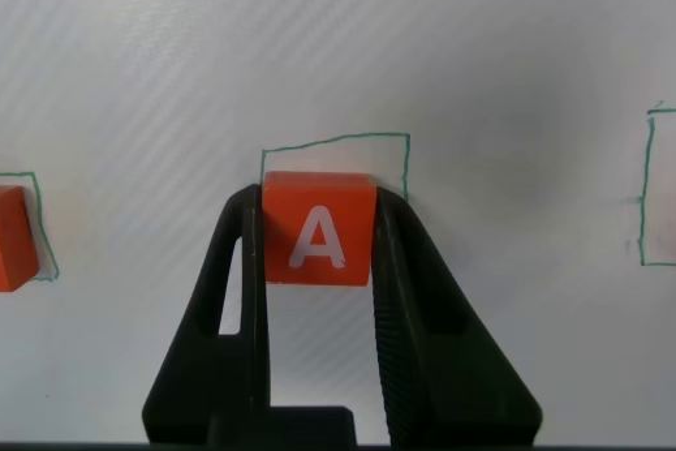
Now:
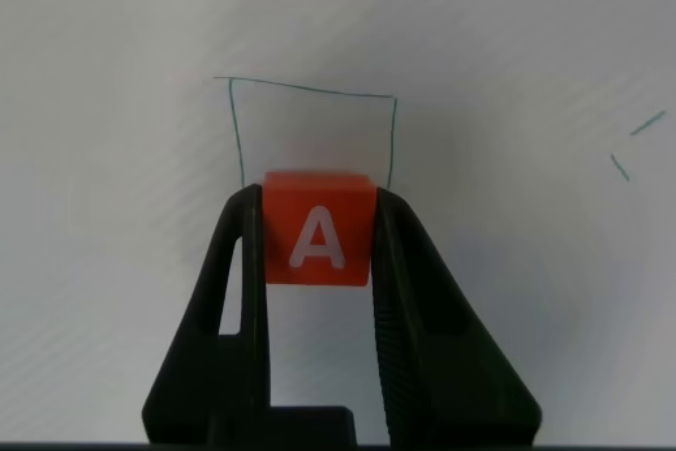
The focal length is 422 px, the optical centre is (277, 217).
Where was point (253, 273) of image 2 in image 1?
on the gripper
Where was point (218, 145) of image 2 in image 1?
out of view
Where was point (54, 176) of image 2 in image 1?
out of view
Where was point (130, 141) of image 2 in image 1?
out of view
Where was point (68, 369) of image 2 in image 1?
out of view
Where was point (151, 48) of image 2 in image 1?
out of view
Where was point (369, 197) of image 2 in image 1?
on the gripper
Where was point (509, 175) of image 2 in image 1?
out of view
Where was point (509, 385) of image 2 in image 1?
on the gripper
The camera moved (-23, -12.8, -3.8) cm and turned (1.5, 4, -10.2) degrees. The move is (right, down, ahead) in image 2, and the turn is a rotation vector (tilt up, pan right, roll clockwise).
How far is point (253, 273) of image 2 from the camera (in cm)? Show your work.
Match in image 1: it moves with the camera, so can't triangulate
Depth by eye: about 9.2 cm
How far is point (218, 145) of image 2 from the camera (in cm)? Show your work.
Match in image 1: out of view, so can't triangulate
Depth by eye: about 12.8 cm
